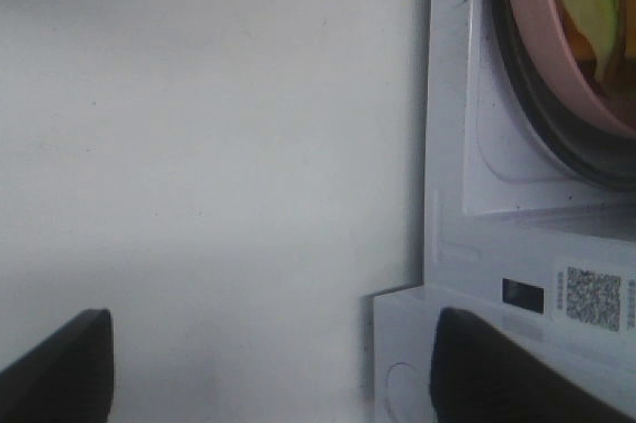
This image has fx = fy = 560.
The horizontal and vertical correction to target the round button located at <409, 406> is 0.070 meters right and 0.123 meters down.
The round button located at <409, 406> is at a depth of 0.283 meters.
